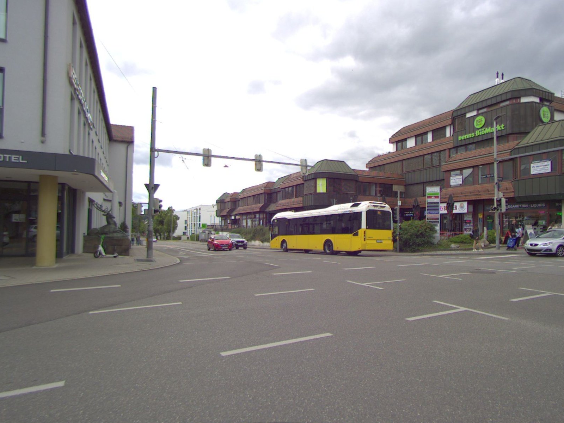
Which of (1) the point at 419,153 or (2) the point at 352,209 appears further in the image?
(1) the point at 419,153

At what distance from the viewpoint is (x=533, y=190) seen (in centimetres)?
2680

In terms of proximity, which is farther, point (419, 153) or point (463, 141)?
point (419, 153)

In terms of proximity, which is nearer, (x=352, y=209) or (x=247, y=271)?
(x=247, y=271)

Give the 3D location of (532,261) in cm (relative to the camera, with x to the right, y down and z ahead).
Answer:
(1004, 192, 1386)

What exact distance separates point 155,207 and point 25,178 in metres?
5.93

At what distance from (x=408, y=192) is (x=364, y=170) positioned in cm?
687

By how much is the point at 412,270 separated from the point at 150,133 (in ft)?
48.1

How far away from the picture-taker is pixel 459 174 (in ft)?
113

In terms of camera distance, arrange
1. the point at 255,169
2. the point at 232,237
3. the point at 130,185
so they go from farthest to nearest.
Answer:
the point at 130,185
the point at 232,237
the point at 255,169

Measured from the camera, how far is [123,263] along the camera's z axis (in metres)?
14.2

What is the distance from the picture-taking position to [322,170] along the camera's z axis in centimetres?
4233

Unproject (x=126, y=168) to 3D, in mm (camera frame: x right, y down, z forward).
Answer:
(-17409, -4618, 38815)

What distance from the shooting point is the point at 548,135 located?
86.2 ft

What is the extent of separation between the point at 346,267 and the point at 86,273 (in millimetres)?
8766

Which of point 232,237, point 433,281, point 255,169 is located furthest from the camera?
point 232,237

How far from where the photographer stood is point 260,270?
11.8 m

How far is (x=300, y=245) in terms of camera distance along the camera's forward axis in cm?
2626

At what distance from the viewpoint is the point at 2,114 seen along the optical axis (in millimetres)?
11967

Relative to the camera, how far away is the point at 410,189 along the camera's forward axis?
47203 mm

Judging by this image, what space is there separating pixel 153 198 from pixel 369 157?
1706 inches

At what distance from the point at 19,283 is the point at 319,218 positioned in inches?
845

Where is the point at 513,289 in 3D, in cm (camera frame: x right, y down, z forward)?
(515, 167, 771)
